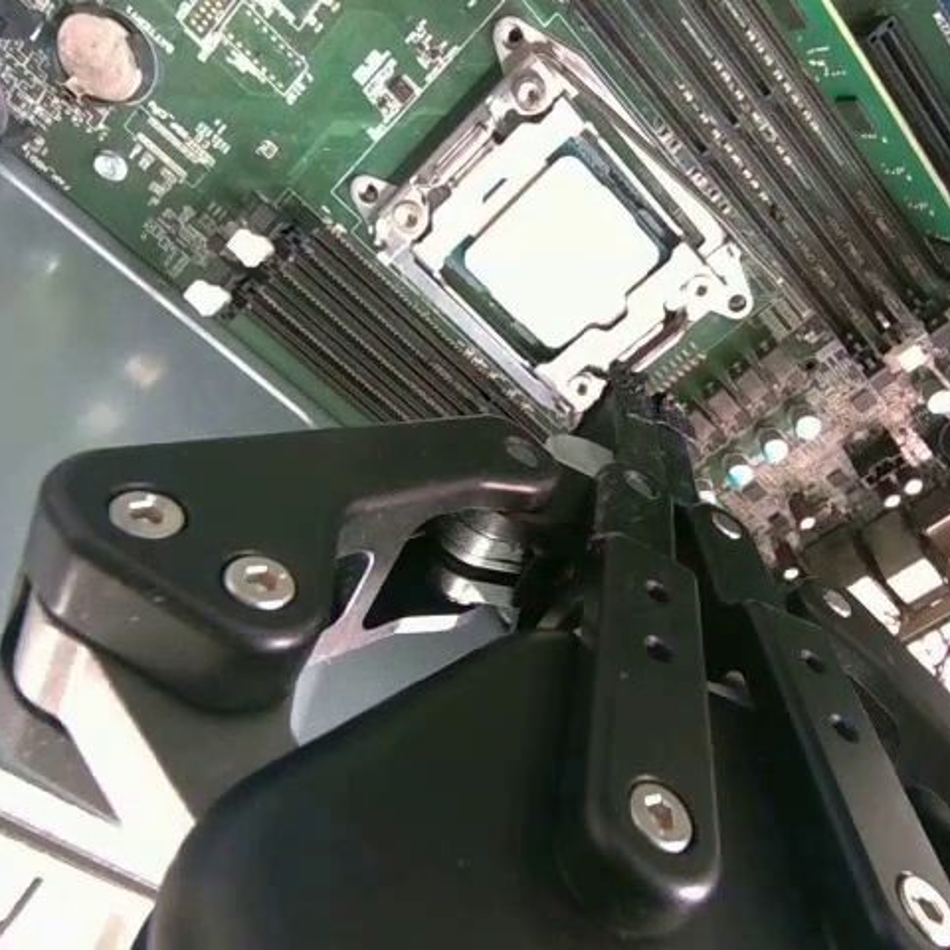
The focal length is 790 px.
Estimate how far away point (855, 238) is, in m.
0.22
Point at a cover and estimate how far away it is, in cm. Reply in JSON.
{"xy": [418, 236], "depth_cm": 21.6}
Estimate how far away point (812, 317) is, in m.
0.23
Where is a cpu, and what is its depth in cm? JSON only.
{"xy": [555, 248], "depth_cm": 21.5}
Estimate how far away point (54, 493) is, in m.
0.07
